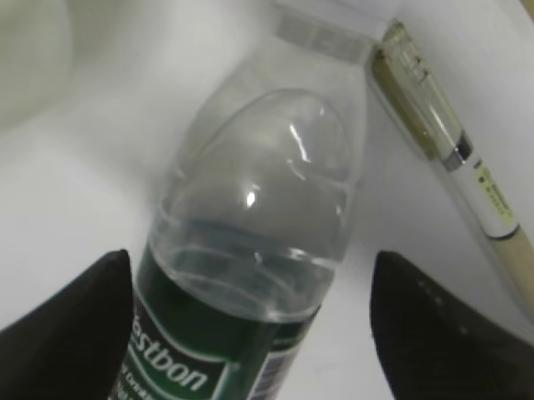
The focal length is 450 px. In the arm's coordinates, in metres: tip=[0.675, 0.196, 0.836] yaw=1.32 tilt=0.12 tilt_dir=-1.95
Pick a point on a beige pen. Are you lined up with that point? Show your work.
Beige pen: pixel (447, 134)
Going straight down, the gripper lands at: (249, 275)
Error right in the picture ≈ 0.061 m
Error up in the picture ≈ 0.028 m
Picture right, in the arm's axes = (cos(yaw), sin(yaw)) = (cos(1.32), sin(1.32)) = (0.248, 0.969)
Picture up, in the arm's axes = (-sin(yaw), cos(yaw)) = (-0.969, 0.248)
Move = error right * picture right + error up * picture up = 0.061 * (0.248, 0.969) + 0.028 * (-0.969, 0.248) = (-0.012, 0.066) m
Goal = tip + move = (0.675, 0.196) + (-0.012, 0.066) = (0.663, 0.262) m
Distance to move = sqrt((-0.012)^2 + 0.066^2) = 0.067 m
Lined up (within 0.02 m)? 0.067 >= 0.02, so no
